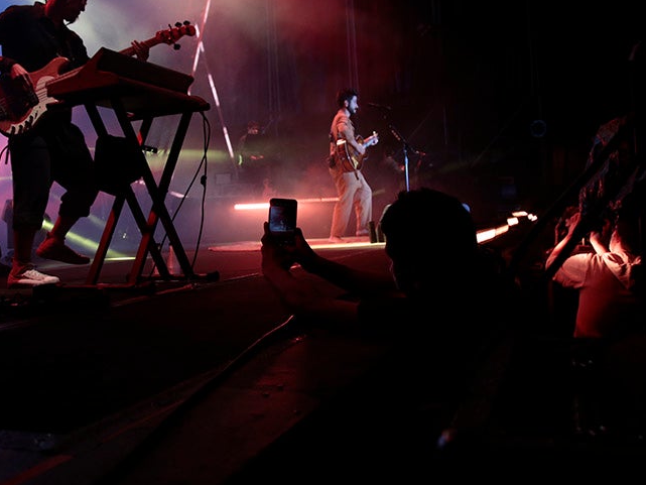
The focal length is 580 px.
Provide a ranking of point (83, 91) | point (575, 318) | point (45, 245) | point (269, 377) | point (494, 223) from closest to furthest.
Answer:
point (269, 377)
point (83, 91)
point (45, 245)
point (575, 318)
point (494, 223)

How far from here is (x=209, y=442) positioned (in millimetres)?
1027

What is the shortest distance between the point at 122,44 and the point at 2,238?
5.14 m

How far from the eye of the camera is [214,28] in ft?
38.4

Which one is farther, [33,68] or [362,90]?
[362,90]

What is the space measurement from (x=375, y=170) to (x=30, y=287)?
6753mm

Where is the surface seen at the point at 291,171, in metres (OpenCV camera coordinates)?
(-0.57, -1.27, 10.28)

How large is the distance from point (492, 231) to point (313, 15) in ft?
21.5

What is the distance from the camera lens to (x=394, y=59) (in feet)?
29.3

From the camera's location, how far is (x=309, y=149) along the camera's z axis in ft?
33.8

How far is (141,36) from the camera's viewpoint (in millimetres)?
12371

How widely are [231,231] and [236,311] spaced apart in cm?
692

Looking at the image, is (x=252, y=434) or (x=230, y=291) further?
(x=230, y=291)

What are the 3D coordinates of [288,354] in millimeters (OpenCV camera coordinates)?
(-98, 312, 1625)

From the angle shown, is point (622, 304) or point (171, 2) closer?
point (622, 304)

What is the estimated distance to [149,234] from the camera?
2.99 meters

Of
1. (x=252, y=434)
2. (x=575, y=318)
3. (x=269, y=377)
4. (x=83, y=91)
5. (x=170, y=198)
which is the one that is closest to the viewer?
(x=252, y=434)

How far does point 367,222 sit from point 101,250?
16.3ft

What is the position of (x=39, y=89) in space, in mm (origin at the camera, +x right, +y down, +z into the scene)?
(-1442, -779, 2809)

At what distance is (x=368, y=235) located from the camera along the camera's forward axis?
23.8ft

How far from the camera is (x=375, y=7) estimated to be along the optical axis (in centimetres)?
906

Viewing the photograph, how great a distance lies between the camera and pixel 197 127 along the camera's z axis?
1164 cm

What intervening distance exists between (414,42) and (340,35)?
175cm
